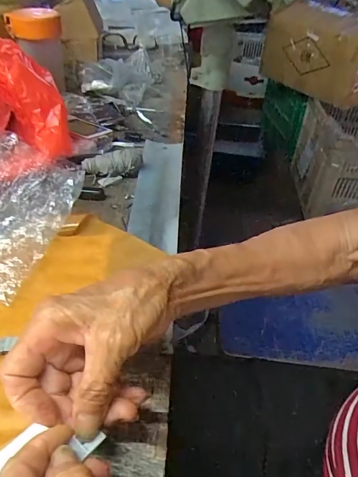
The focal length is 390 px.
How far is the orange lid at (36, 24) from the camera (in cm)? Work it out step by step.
Endpoints: (5, 26), (61, 22)
True size: about 9.0 cm
Size in the image = sqrt((61 - 5)^2 + (26 - 22)^2) = 56 px
Distance from the camera = focal length * true size / size in the image = 390 * 9.0 / 56 = 62.7 cm
